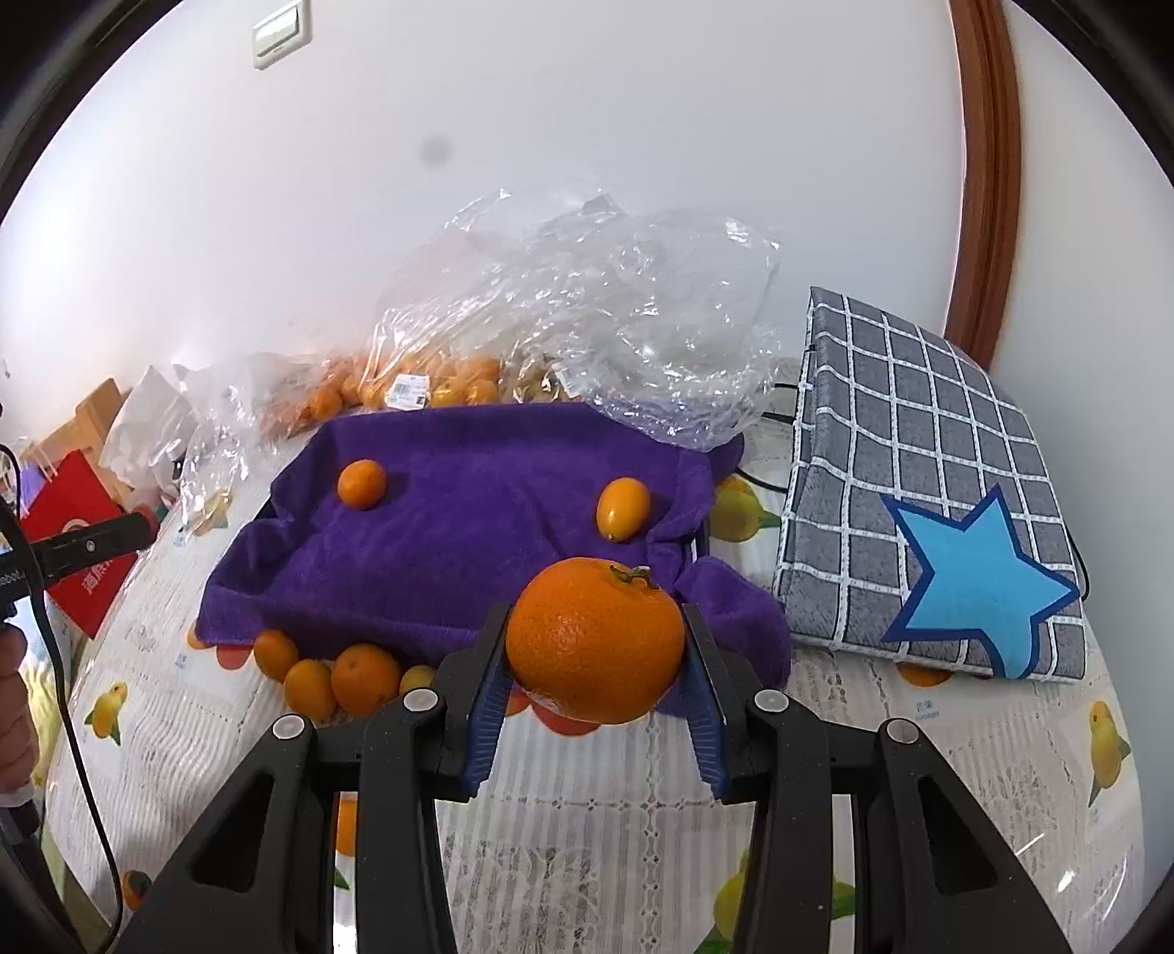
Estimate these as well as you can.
Q1. Locate the blue star in 3D relative to the camera. Output x, y, z in mm, where the axes are x right, y up, z forward.
A1. (232, -53, 195)

